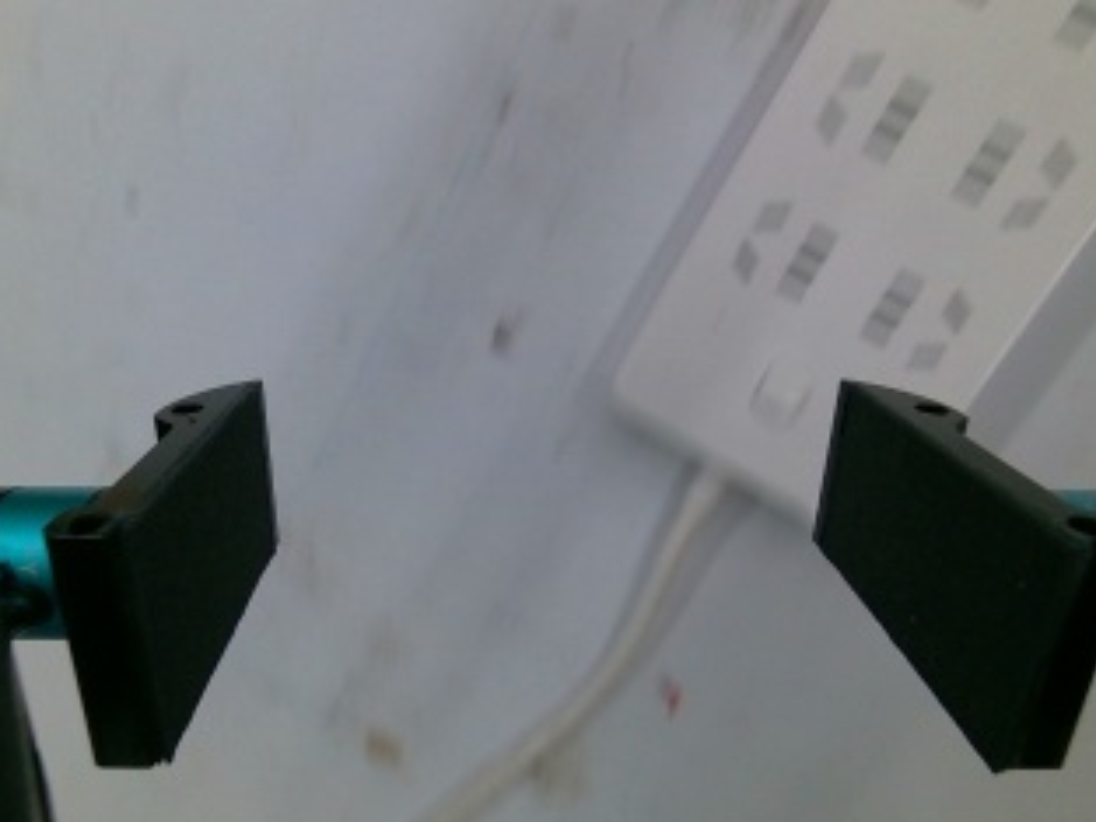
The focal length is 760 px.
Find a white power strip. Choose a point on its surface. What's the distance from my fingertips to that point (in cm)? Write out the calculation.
Where the fingertips would meet: pixel (544, 470), depth ≈ 11.4 cm
White power strip: pixel (961, 169), depth ≈ 19.5 cm
Ahead = object depth - fingertip depth = 19.5 - 11.4 = 8.1 cm
Right of the fingertips ≈ 11.5 cm
Down from the fingertips ≈ -7.2 cm
Straight-line distance = sqrt(ahead^2 + right^2 + down^2) = sqrt(8.1^2 + 11.5^2 + (-7.2)^2) = 15.8 cm
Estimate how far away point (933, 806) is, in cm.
24.3
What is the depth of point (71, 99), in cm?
29.1
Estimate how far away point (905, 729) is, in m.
0.242
